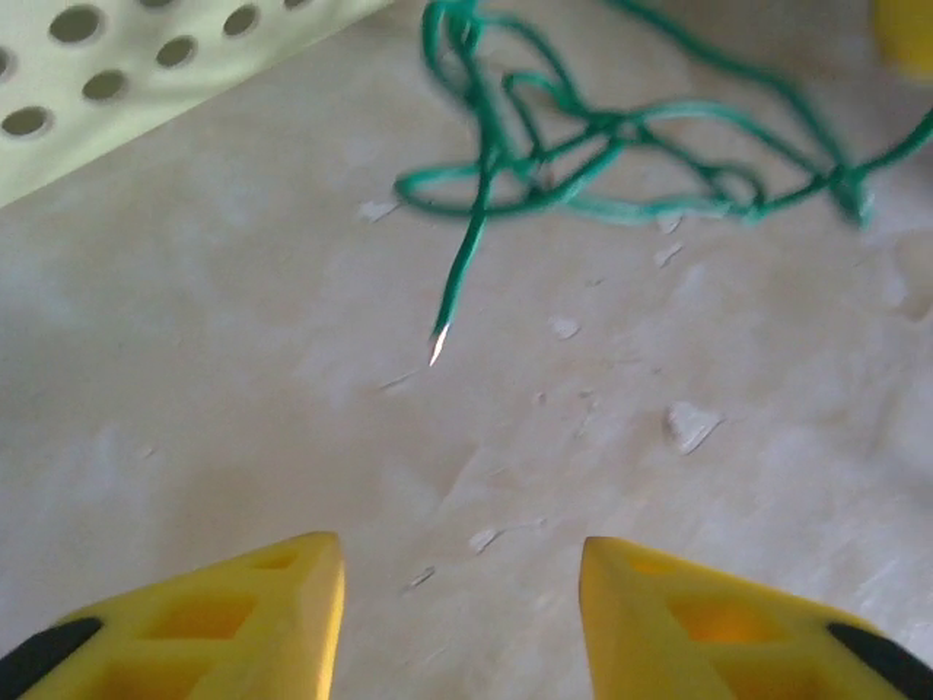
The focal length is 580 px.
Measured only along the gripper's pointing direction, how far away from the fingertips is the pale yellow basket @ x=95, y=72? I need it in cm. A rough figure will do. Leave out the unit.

4

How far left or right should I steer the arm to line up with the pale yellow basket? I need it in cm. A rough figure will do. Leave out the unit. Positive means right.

-6

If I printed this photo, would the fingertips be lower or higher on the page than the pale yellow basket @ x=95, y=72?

lower

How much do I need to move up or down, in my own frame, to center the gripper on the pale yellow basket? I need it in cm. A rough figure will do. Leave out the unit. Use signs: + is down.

-7

